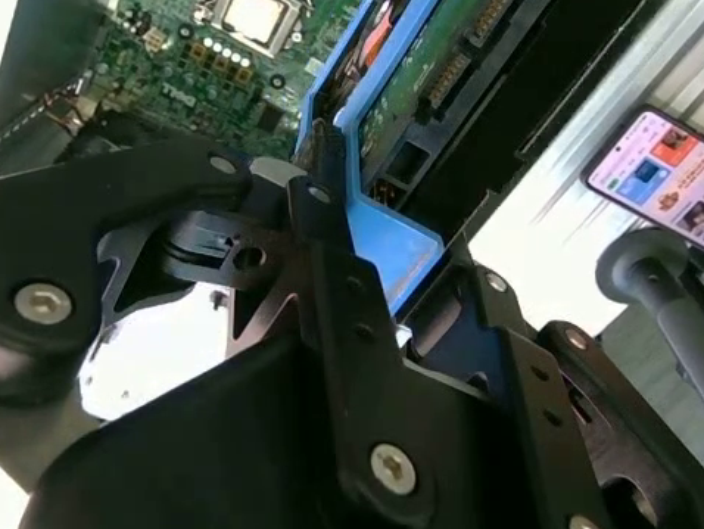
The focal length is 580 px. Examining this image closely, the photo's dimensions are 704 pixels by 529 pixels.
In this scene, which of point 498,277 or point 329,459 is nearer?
point 329,459

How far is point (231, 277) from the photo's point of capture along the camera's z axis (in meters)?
0.107

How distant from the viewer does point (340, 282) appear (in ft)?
0.294

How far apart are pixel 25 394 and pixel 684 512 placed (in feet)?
0.302

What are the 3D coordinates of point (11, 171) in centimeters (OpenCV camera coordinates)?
(-20.1, -5.5, 33.3)

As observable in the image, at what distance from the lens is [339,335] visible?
7.9cm

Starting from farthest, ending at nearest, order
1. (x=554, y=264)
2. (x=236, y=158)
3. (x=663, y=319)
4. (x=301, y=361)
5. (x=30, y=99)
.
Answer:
(x=554, y=264)
(x=663, y=319)
(x=30, y=99)
(x=236, y=158)
(x=301, y=361)

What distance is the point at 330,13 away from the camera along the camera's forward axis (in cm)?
39.9

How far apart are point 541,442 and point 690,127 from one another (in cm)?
46.4

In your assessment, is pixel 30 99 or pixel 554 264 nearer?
pixel 30 99

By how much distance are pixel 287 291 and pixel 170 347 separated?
0.517m

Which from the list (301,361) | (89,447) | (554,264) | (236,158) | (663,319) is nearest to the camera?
(89,447)

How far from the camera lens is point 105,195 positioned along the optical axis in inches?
3.33

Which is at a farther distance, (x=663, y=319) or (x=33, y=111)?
(x=663, y=319)

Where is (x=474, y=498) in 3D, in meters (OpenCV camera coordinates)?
(0.015, 0.029, 0.075)

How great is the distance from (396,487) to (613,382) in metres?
0.065

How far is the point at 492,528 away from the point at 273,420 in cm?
3.0

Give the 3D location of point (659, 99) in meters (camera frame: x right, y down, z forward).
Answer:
(0.241, -0.130, 0.454)

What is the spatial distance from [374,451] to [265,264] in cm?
5.0

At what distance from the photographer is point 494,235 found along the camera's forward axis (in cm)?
52.3

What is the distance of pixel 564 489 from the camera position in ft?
0.248

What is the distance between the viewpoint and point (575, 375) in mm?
113

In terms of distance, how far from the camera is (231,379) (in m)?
0.073
